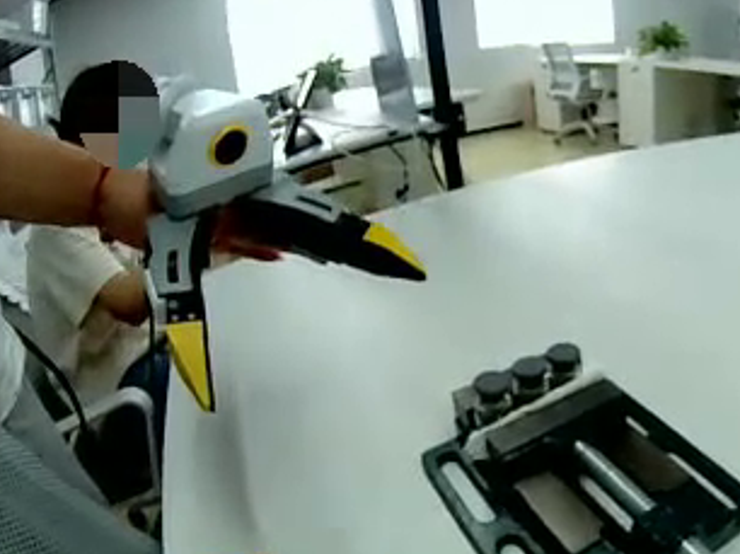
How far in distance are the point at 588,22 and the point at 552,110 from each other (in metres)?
1.071

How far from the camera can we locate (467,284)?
0.495 meters

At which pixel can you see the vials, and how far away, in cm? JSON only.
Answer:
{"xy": [525, 381], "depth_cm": 25.9}

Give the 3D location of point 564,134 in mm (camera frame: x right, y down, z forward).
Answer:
(1566, -1230, 3978)

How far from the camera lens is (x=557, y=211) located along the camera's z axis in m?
0.619

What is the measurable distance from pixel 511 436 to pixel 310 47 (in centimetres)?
423.3

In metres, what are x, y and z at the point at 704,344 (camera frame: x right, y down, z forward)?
(0.245, 0.048, 0.319)

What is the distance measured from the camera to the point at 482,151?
12.924 feet

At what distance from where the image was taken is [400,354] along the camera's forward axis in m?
0.415

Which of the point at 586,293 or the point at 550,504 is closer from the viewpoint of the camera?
the point at 550,504

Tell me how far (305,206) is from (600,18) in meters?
4.934

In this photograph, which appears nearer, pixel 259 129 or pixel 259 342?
pixel 259 129

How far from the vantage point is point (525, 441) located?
23.5 centimetres

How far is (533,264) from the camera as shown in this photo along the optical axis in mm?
500

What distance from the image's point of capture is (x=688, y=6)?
401.6 centimetres

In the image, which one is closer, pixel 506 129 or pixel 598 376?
pixel 598 376

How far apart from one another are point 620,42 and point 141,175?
5047 millimetres

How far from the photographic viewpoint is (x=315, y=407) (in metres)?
0.380
